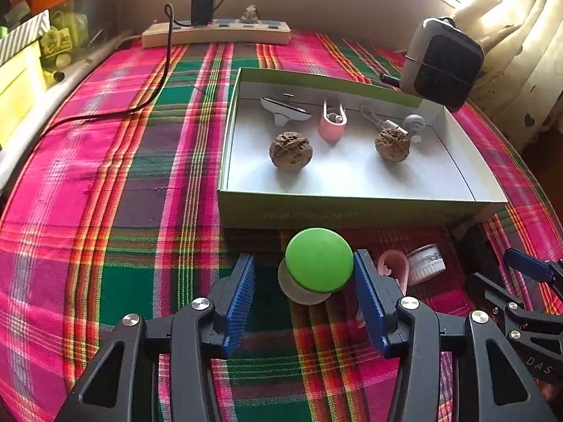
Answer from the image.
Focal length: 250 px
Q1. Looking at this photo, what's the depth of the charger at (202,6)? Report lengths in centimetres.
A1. 28.5 cm

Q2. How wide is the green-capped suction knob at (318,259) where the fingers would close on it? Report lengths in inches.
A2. 1.3 in

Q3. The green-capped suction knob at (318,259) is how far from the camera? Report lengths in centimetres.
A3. 11.0 cm

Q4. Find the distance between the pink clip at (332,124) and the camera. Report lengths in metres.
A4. 0.198 m

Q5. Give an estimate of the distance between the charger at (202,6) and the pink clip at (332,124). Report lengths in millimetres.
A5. 320 mm

